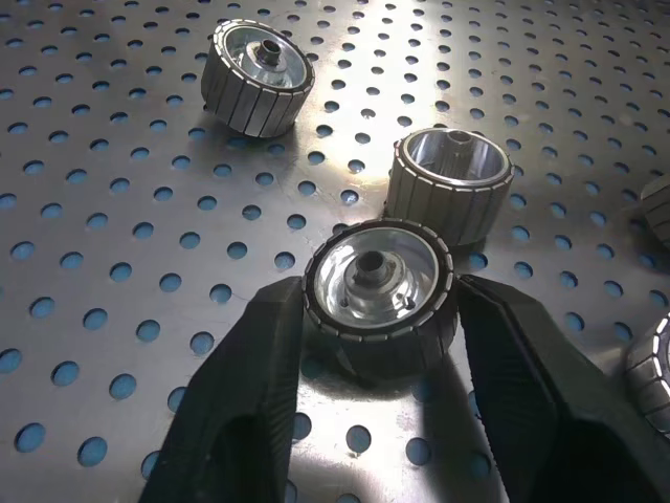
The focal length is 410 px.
Q: The ribbed metal roller at (x=378, y=283): how wide?
A: Probably around 35 millimetres.
Q: How far does the ribbed metal roller at (x=378, y=283) lie from the point of view of this shot?
A: The camera is 97 millimetres from the ribbed metal roller at (x=378, y=283).
